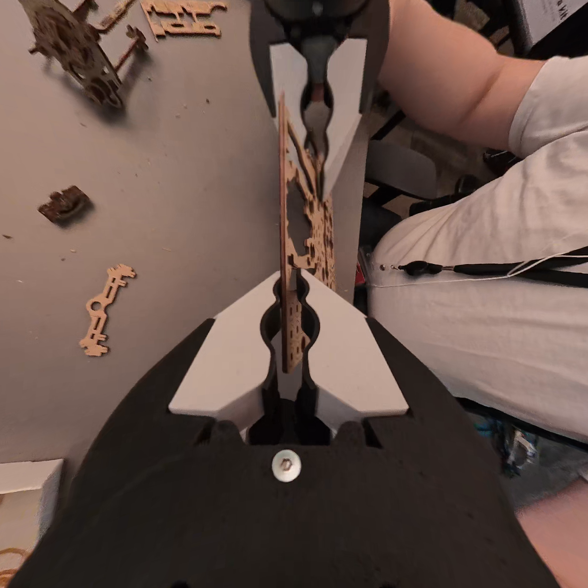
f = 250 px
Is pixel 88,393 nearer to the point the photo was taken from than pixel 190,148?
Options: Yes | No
Yes
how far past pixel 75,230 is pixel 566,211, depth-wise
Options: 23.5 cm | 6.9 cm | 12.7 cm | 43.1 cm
6.9 cm
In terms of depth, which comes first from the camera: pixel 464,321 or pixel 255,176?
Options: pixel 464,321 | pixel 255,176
pixel 255,176
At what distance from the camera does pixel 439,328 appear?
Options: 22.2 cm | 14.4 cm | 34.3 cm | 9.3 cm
34.3 cm
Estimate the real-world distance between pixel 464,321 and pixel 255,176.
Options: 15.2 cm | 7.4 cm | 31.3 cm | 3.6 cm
31.3 cm
